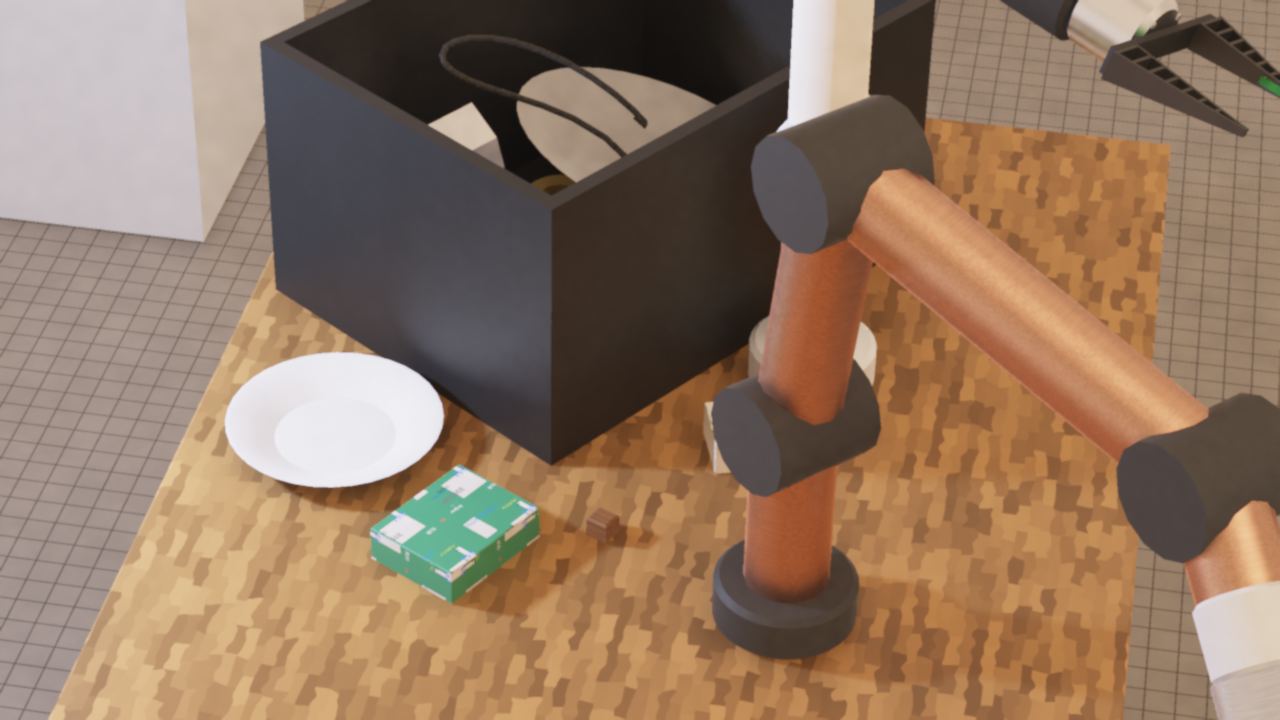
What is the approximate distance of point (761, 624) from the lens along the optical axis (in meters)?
2.051

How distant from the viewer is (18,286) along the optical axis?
359.3cm

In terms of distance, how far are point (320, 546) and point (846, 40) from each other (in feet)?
1.634

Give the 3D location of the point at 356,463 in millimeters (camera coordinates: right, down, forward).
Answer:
(-201, 73, 2220)

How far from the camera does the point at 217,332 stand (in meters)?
3.530

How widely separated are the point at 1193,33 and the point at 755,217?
14.41 inches

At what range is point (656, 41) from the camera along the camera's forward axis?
2.561m

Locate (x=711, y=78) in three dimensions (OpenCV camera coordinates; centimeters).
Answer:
(5.8, -22.7, 253.2)

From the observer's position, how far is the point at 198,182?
3615mm

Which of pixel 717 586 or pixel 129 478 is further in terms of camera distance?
pixel 129 478

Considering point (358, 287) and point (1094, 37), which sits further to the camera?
point (358, 287)

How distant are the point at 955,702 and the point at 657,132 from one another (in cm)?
62.2

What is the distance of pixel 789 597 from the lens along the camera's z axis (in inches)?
81.10

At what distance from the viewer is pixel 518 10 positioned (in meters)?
2.439

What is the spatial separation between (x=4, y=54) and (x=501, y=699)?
1.741 m

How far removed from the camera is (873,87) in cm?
231.9

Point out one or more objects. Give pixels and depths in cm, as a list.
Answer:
- plate (334, 419): 226.0 cm

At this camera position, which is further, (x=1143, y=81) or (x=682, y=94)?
(x=682, y=94)
